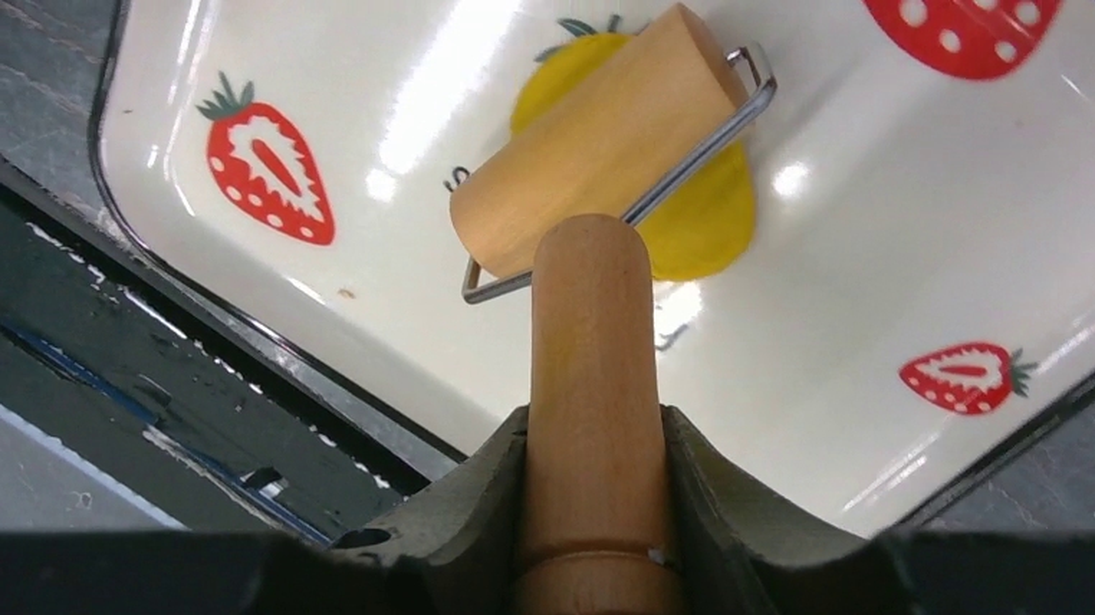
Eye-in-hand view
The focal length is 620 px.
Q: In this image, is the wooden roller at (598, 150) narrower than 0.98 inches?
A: no
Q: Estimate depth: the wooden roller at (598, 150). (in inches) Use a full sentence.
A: The distance from the camera to the wooden roller at (598, 150) is 7.0 inches.
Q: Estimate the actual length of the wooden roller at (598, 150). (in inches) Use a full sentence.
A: The span of the wooden roller at (598, 150) along its longest direction is 3.8 inches.
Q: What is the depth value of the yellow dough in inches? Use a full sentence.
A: Looking through the camera, the yellow dough is about 8.6 inches away.
